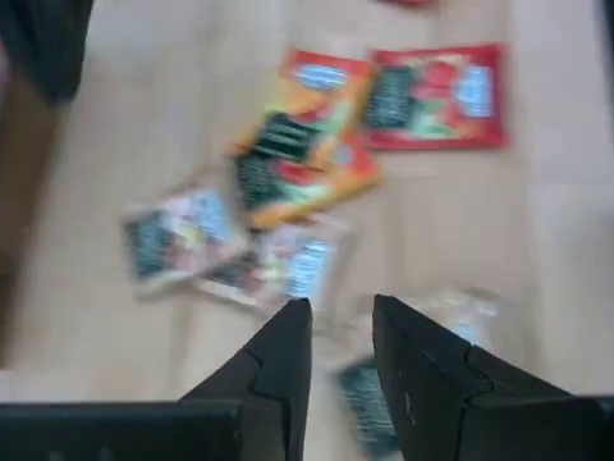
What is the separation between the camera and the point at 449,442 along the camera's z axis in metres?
0.063

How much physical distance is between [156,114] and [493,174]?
212 millimetres

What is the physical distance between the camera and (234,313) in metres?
0.224

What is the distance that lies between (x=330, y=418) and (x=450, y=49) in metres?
0.213

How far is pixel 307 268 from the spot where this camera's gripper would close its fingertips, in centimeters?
11.0

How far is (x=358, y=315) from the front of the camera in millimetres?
210

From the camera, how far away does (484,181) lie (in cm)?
21.8

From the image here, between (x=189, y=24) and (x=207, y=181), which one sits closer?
(x=207, y=181)

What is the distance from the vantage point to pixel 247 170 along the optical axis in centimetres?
24.2

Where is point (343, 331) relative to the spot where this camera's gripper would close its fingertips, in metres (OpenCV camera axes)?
(0.010, 0.030, 0.099)

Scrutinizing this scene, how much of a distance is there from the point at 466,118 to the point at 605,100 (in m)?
0.070

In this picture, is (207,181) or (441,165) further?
(207,181)

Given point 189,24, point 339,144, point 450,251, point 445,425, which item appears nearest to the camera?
point 445,425

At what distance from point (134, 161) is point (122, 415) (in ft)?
0.851

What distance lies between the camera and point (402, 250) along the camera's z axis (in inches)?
8.52

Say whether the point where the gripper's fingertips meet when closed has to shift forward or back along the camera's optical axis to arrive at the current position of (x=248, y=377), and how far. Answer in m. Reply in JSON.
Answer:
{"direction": "back", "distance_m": 0.045}

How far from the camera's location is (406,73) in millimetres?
242

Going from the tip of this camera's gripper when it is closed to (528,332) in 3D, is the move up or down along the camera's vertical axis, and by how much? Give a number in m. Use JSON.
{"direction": "down", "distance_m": 0.027}

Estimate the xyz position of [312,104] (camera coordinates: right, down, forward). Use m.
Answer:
(0.003, -0.074, 0.245)

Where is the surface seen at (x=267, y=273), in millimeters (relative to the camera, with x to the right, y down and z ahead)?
(-21, 23, 222)

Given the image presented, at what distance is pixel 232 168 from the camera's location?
0.248 m

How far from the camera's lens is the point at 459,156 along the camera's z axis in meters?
0.225

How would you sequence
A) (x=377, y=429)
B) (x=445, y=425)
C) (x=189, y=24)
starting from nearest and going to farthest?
(x=445, y=425), (x=377, y=429), (x=189, y=24)

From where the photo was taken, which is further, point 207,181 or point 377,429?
point 207,181

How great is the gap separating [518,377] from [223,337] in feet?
0.591

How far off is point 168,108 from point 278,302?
0.153 meters

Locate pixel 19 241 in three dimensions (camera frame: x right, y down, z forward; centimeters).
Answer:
(-18.4, 0.7, 26.0)
